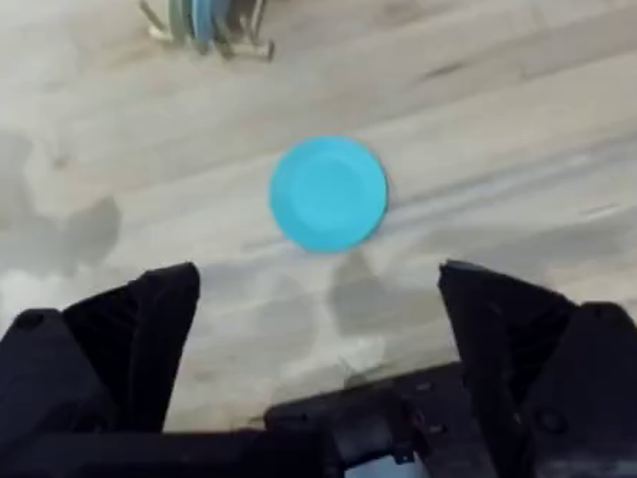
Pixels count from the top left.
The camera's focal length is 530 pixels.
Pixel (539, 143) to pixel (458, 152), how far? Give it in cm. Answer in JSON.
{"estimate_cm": 8}
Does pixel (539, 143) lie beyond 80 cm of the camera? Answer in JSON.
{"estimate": false}
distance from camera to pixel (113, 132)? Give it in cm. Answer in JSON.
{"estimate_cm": 55}
